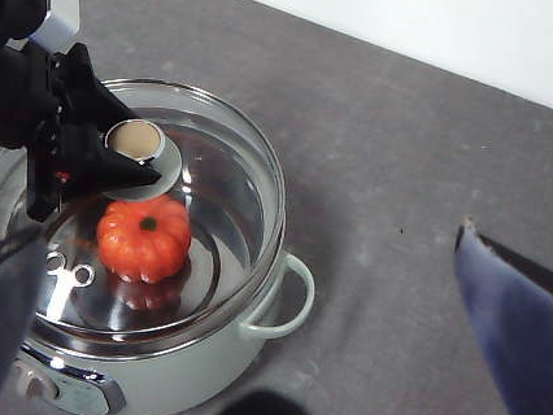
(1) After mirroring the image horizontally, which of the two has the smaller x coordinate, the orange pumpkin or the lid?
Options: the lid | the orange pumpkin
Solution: the lid
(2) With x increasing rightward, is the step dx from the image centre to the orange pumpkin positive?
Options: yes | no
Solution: no
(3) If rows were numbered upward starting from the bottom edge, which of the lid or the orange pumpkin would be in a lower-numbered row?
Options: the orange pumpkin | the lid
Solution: the orange pumpkin
